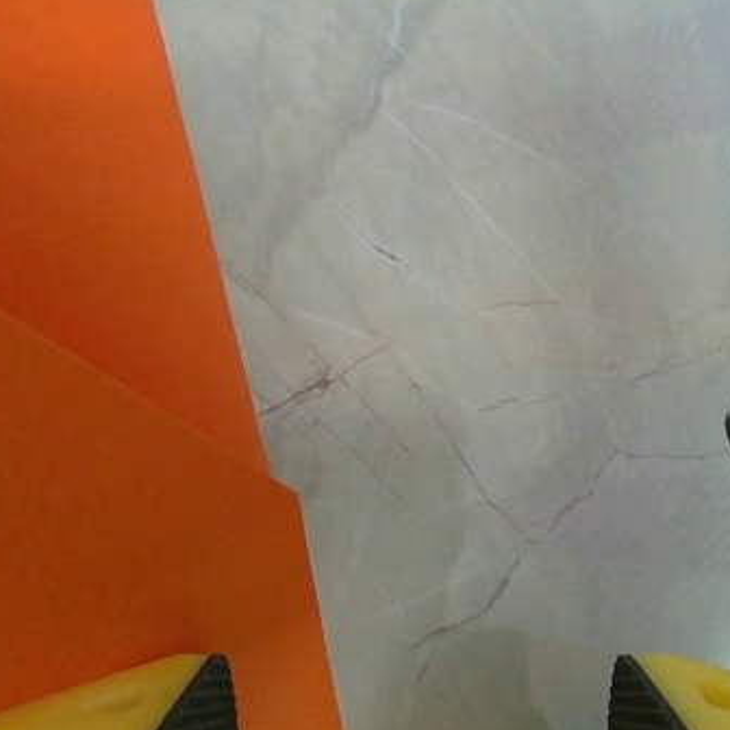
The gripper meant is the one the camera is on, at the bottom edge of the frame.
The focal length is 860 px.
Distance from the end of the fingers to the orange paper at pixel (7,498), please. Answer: From the end effector fingertips to the orange paper at pixel (7,498) it is 4.7 cm.
